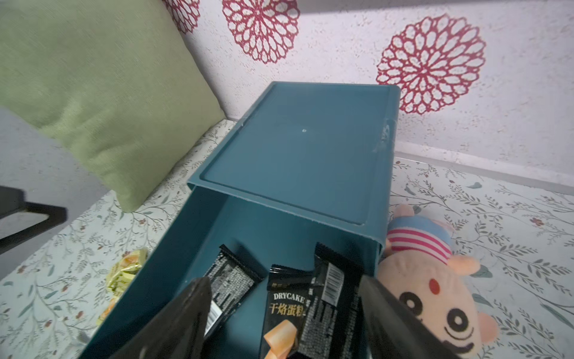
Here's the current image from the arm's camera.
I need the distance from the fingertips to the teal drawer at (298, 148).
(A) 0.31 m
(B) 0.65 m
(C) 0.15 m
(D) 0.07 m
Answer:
C
